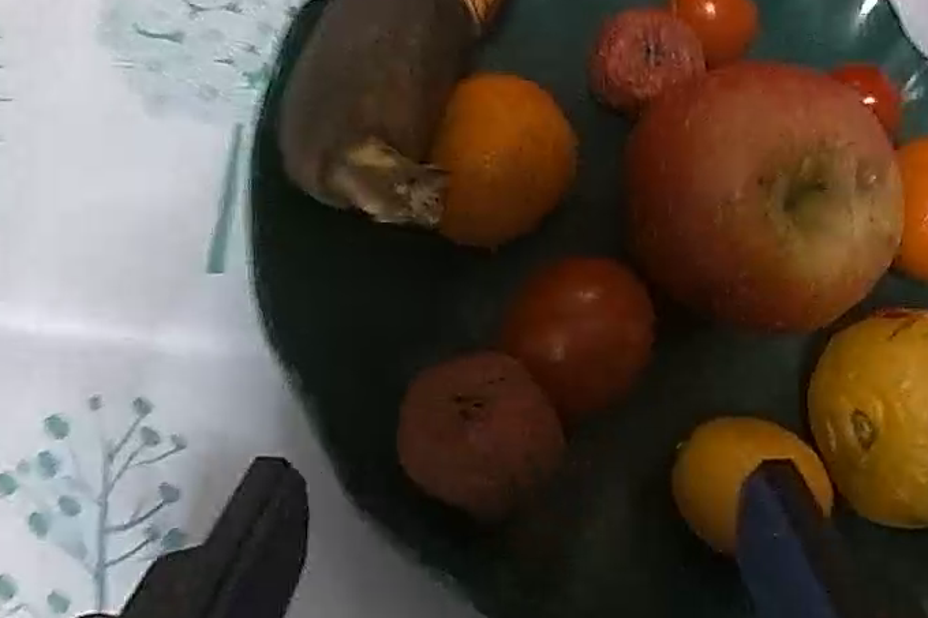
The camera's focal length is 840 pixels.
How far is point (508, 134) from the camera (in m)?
0.180
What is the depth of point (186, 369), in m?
0.175
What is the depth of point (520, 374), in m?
0.163
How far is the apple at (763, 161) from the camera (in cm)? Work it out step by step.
Physical size ≈ 5.7 cm
Opposite edges: (763, 63), (763, 329)
Apparent size = 329 - 63 = 266 px
Distance = focal length * physical size / apparent size = 840 * 5.7 / 266 = 18.0 cm
